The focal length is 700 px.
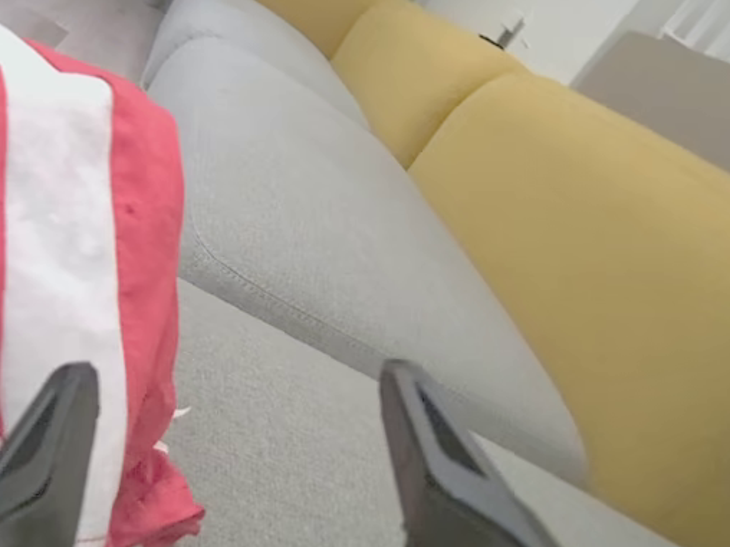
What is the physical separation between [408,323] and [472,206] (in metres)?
0.737

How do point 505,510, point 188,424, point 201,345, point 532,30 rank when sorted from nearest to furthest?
1. point 505,510
2. point 188,424
3. point 201,345
4. point 532,30

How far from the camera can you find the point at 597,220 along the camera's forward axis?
3.665ft

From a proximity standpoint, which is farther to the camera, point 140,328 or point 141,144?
point 141,144

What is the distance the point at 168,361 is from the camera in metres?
0.224

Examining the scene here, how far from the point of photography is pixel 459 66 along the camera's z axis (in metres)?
1.789

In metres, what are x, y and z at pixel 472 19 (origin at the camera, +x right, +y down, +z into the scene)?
(0.374, -0.916, 2.723)

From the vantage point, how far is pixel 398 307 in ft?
2.406

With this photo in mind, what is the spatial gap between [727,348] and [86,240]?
805 mm

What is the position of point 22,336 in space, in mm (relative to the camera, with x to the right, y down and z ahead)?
(-86, 16, 164)

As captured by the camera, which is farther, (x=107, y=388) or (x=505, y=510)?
(x=107, y=388)

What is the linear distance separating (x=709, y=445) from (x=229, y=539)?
680mm

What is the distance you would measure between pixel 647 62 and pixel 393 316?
133.4 centimetres

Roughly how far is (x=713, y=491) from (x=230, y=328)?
61.6cm

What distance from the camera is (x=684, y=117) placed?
1.575 meters

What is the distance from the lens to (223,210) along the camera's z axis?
67.8 cm

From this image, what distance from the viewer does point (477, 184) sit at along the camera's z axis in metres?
1.455

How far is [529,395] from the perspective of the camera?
814 millimetres

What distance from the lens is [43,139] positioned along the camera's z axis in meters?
0.189

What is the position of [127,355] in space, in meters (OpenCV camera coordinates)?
(-0.068, 0.023, 0.192)

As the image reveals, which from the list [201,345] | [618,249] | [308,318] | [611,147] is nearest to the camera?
[201,345]

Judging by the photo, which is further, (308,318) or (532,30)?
(532,30)

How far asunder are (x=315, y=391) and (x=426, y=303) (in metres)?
0.379
